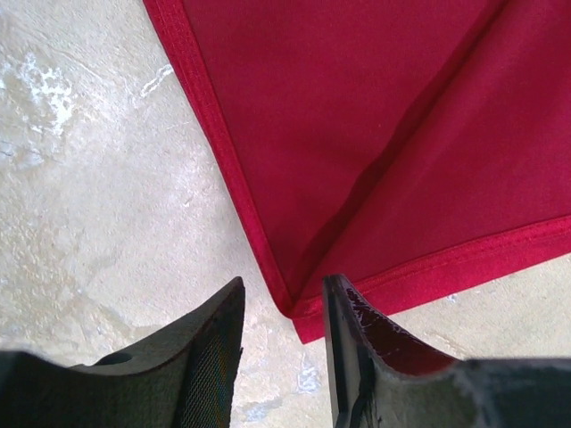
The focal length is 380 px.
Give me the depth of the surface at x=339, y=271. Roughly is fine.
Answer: About 0.17 m.
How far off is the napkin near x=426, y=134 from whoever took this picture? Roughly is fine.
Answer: About 0.15 m.
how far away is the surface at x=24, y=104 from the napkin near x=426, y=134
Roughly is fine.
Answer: About 0.15 m.
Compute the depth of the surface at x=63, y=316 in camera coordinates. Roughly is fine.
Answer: About 0.18 m.
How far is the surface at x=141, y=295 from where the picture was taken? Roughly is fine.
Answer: About 0.18 m.
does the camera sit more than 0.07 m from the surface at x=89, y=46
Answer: Yes.
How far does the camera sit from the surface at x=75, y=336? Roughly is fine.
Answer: About 0.19 m.
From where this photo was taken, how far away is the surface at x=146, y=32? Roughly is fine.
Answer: About 0.14 m.
